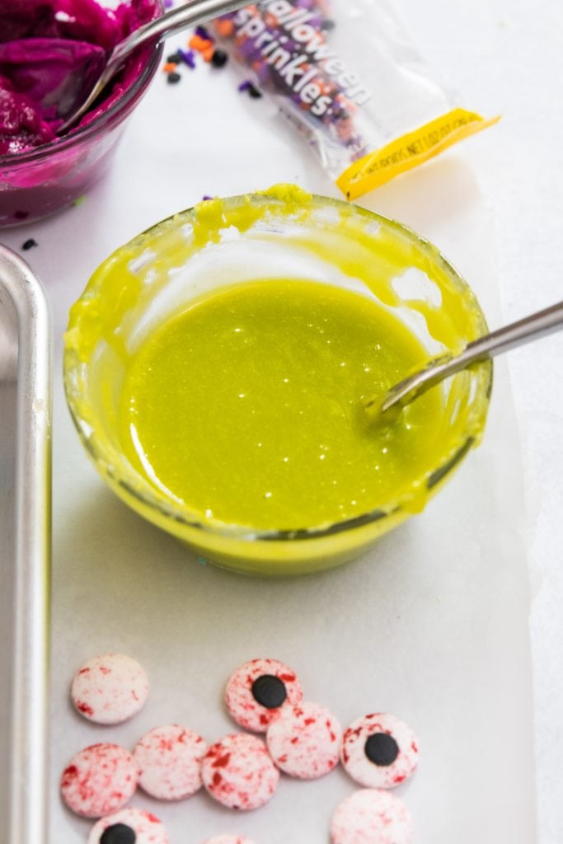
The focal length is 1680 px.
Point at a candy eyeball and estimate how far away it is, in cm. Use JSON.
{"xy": [379, 750], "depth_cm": 39.0}
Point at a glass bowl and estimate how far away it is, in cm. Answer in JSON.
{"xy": [250, 256], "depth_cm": 44.0}
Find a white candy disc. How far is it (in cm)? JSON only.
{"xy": [110, 689], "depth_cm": 39.6}
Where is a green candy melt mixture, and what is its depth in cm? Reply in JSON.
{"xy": [277, 406], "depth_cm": 41.4}
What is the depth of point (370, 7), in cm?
49.8
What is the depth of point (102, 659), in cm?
40.1
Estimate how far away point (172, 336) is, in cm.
42.8
